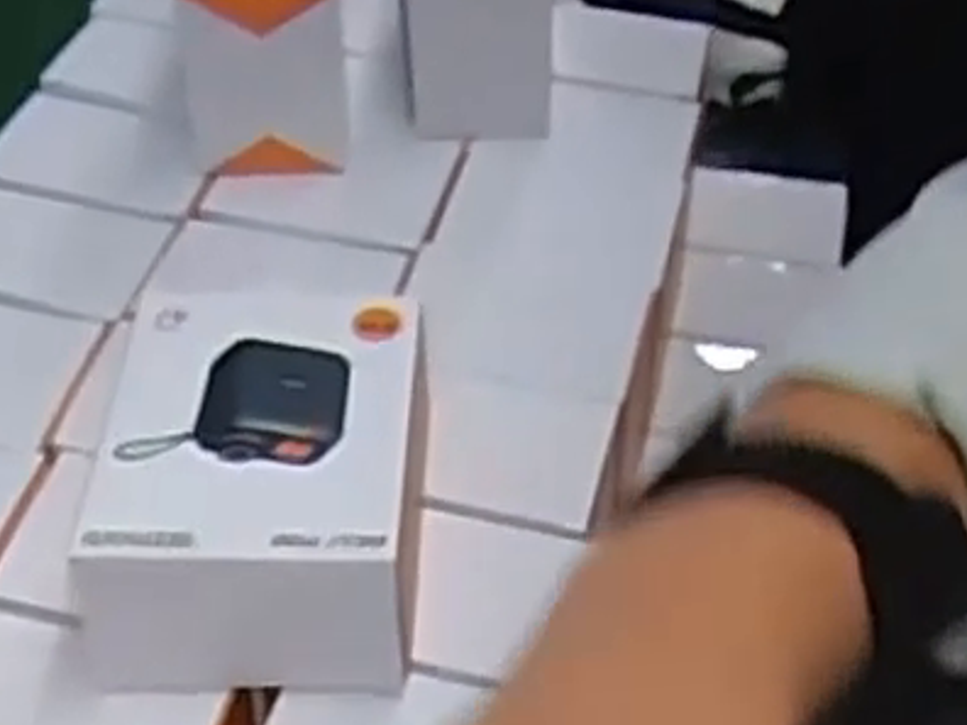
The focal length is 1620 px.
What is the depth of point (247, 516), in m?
0.499
